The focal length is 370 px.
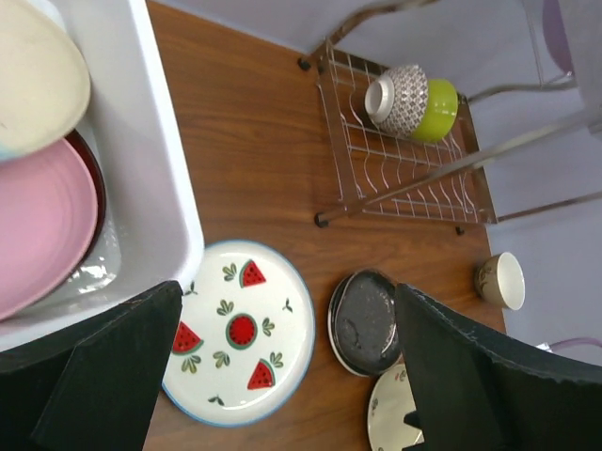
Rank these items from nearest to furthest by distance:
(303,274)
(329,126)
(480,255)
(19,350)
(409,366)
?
(19,350)
(409,366)
(303,274)
(329,126)
(480,255)

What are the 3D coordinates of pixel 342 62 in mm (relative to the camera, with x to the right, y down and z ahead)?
(61, -282, 619)

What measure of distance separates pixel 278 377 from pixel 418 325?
368 mm

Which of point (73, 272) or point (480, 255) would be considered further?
point (480, 255)

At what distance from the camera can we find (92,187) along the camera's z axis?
30.3 cm

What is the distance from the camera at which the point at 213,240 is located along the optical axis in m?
0.442

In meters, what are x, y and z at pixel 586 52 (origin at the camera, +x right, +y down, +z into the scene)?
(0.223, -0.141, 0.290)

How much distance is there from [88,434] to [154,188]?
0.731ft

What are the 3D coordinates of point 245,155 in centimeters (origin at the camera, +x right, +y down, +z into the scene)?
(-8.3, -9.8, 49.2)

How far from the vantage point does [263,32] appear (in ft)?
1.788

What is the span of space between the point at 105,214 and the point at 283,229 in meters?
0.222

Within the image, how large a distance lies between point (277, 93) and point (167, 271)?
0.377m

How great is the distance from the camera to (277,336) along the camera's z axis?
45.8cm

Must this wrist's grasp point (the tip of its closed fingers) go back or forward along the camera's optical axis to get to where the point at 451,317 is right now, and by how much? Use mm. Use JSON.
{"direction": "back", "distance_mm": 44}

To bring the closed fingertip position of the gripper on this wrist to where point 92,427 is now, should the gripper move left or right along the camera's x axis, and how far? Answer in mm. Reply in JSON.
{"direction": "left", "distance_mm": 43}

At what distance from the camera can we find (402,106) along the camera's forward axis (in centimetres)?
56.3

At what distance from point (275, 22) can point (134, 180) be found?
357 mm

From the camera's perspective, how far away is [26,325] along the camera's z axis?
0.199 metres

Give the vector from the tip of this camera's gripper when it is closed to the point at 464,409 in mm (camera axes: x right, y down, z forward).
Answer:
(45, 18, -64)

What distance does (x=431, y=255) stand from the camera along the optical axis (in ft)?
2.300

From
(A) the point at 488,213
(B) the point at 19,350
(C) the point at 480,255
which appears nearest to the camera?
(B) the point at 19,350

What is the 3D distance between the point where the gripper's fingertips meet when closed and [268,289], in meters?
0.322

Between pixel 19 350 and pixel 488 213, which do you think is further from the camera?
pixel 488 213

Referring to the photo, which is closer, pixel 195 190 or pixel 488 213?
pixel 195 190

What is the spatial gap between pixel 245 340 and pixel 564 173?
0.752 metres

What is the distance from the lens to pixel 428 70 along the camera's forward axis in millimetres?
705

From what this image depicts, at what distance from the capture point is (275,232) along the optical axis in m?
0.498
